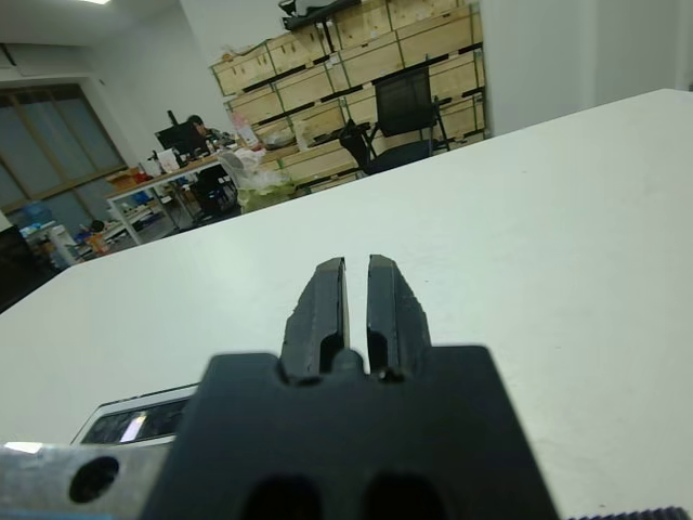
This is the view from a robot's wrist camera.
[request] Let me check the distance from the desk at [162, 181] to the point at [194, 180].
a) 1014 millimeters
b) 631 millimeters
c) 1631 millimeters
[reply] b
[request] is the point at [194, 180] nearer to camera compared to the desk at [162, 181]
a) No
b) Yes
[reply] a
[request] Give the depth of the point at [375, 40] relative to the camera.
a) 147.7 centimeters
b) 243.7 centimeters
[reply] b
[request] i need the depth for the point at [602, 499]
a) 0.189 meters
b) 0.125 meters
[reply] b
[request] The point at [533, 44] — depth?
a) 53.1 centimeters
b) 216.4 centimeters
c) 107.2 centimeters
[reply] b
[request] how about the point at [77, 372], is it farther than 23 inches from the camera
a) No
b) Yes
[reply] a
